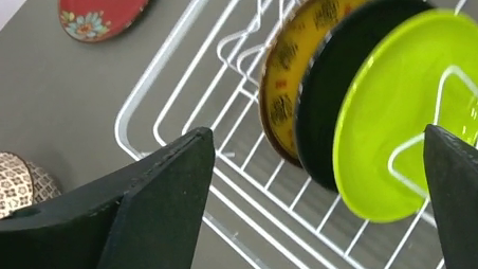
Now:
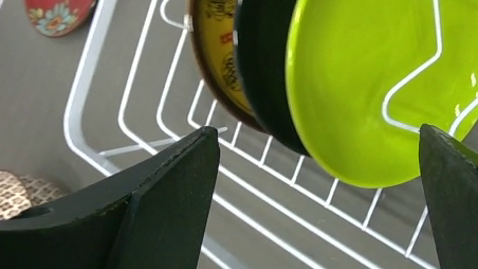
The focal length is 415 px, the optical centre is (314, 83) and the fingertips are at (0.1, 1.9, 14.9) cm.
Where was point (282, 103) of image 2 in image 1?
[317, 143]
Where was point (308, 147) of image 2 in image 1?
[336, 179]
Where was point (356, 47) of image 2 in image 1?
[380, 113]
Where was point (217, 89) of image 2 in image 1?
[267, 122]
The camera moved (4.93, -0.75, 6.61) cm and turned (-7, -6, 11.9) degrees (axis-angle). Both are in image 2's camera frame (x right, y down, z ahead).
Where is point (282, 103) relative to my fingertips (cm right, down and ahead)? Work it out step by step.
Same point in image 1: (317, 143)
Lens distortion: small
Corrected for the turn = (317, 143) rotated by (7, 6, -11.9) degrees = (367, 86)
Shift in x = 367 - 282 = 85 px
Pixels from centre = 367 - 314 = 53 px
Depth = (focal length * move right - pixels from centre * move ahead) / shift = (415 * 4.93 - 53 * 6.61) / 85 = (2045.95 - 350.33) / 85 = 1695.62 / 85 = 19.9 cm
Right of the camera = (x - centre x) * depth / focal length = (282 - 314) * 19.9 / 415 = -1.5 cm
Down from the camera = (y - centre y) * depth / focal length = (103 - 83) * 19.9 / 415 = 1.0 cm
Offset = (right, down, depth) - fingertips = (-1.5, 1.0, 19.9) - (0.1, 1.9, 14.9) = (-1.6, -0.9, 5.0) cm
Would closing now pinch that exact spot? no
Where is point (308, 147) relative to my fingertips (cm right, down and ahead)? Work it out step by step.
Same point in image 1: (336, 179)
Lens distortion: small
Corrected for the turn = (336, 179) rotated by (7, 6, -11.9) degrees = (393, 117)
Shift in x = 393 - 308 = 85 px
Pixels from centre = 393 - 314 = 79 px
Depth = (focal length * move right - pixels from centre * move ahead) / shift = (415 * 4.93 - 79 * 6.61) / 85 = (2045.95 - 522.19) / 85 = 1523.76 / 85 = 17.9 cm
Right of the camera = (x - centre x) * depth / focal length = (308 - 314) * 17.9 / 415 = -0.3 cm
Down from the camera = (y - centre y) * depth / focal length = (147 - 83) * 17.9 / 415 = 2.8 cm
Offset = (right, down, depth) - fingertips = (-0.3, 2.8, 17.9) - (0.1, 1.9, 14.9) = (-0.4, 0.9, 3.0) cm
Would closing now pinch that exact spot? no
